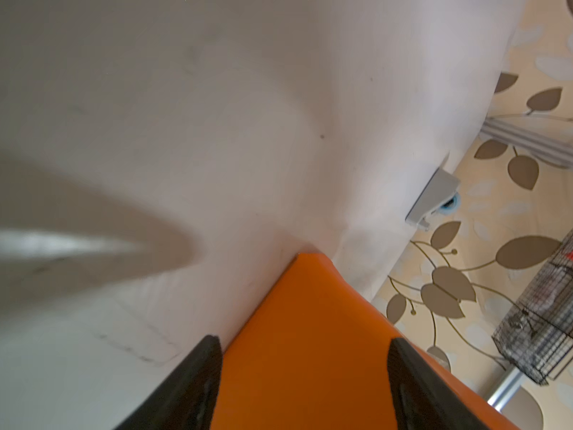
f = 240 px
Compute the depth of the surface at (294, 249) in camera coordinates. (Unit: millimetres) A rough figure will do. Answer in JSON.
Answer:
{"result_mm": 183}
Given 70 mm, is the surface at (179, 166) nearer the camera than that? Answer in JSON.
Answer:
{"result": false}
What depth would a depth sensor at the camera report for the surface at (413, 184)? (Unit: millimetres) A rough figure will do. Answer in JSON.
Answer:
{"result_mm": 366}
Report the depth value at the surface at (165, 44). (Unit: millimetres) A rough figure will do. Answer in JSON.
Answer:
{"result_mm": 66}
What distance separates the surface at (165, 29) from the camera? (Unit: millimetres) A rough figure will do. Answer in JSON.
Answer:
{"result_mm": 65}
Which lies at the greater depth: the surface at (371, 57) or the surface at (184, 104)? Answer in JSON.
Answer:
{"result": "surface at (371, 57)"}
